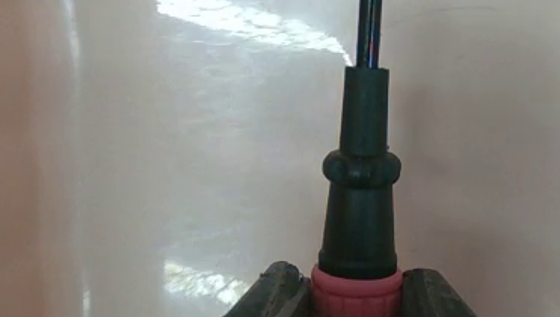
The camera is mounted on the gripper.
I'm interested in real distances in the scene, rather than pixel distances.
[INFO] Euclidean the spot at pixel (239,130)–the spot at pixel (402,21): 1.9 inches
[INFO] depth at the spot at pixel (526,46): 6.3 inches
[INFO] the spot at pixel (405,163) camera distance: 6.6 inches
[INFO] point-to-point distance the spot at pixel (526,46)–the spot at pixel (151,193): 4.1 inches
[INFO] Distance (the spot at pixel (405,163), the spot at pixel (501,219)): 1.2 inches
[INFO] measured depth of the spot at pixel (151,193): 6.9 inches
[INFO] the spot at pixel (402,21) distance from viewpoint: 6.4 inches
[INFO] depth of the spot at pixel (204,308): 7.0 inches
